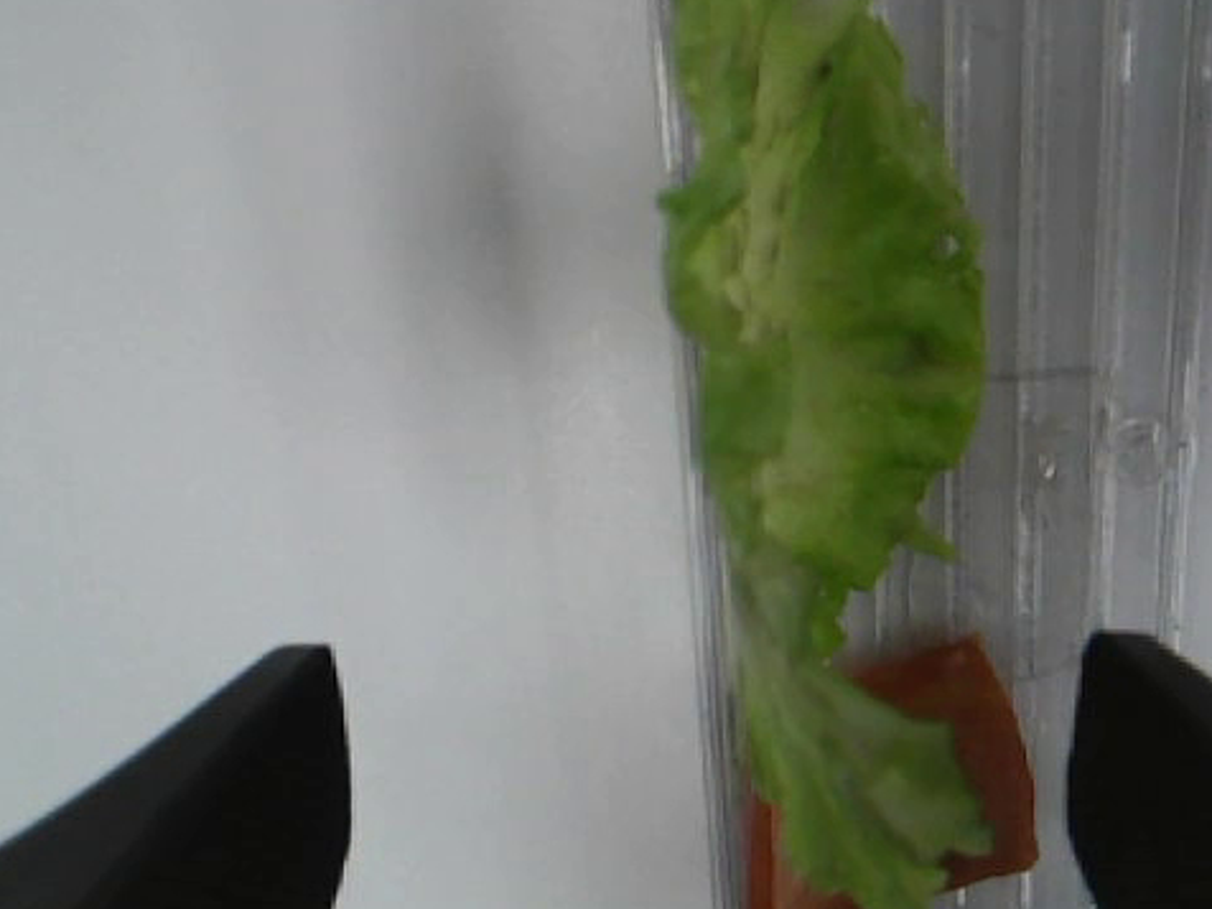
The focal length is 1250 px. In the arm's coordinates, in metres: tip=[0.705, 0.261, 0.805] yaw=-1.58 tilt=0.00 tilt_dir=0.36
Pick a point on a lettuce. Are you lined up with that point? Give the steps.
Lettuce: at (826, 352)
Going straight down, the gripper lands at: (698, 431)
Error right in the picture ~ 0.017 m
Error up in the picture ~ 0.016 m
Picture right, in the arm's axes = (cos(yaw), sin(yaw)) = (cos(-1.58), sin(-1.58)) = (-0.009, -1.000)
Picture up, in the arm's axes = (-sin(yaw), cos(yaw)) = (1.000, -0.009)
Move = error right * picture right + error up * picture up = 0.017 * (-0.009, -1.000) + 0.016 * (1.000, -0.009) = (0.016, -0.017) m
New position = tip + move = (0.705, 0.261) + (0.016, -0.017) = (0.721, 0.244) m
Length of the move = sqrt(0.016**2 + (-0.017)**2) = 0.023 m
Lined up (within 0.02 m)? 0.023 >= 0.02, so no
